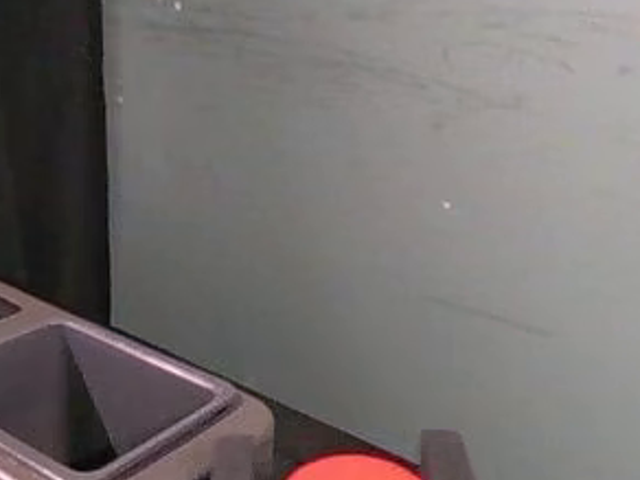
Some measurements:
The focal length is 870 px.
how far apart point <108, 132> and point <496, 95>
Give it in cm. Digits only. 47.2
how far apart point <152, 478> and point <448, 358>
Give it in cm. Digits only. 63.7
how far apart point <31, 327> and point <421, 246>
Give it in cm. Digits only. 57.1
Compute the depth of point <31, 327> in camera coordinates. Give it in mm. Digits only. 232
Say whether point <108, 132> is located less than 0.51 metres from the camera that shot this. no
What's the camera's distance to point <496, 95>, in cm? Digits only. 69.9
